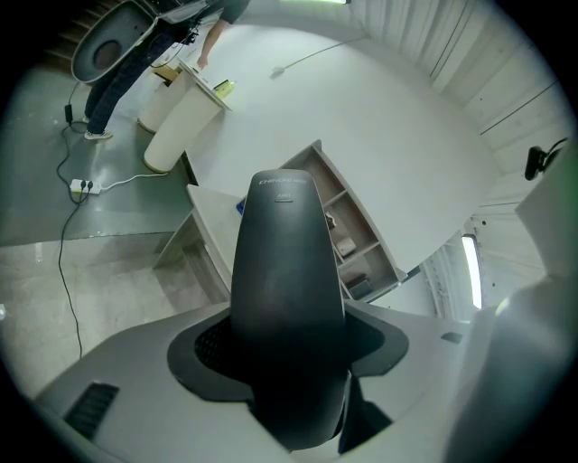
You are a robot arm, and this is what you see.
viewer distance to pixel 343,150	80cm
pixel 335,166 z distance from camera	82cm
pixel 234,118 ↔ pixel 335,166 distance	104cm
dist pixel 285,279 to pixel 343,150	99cm
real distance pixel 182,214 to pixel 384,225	144cm
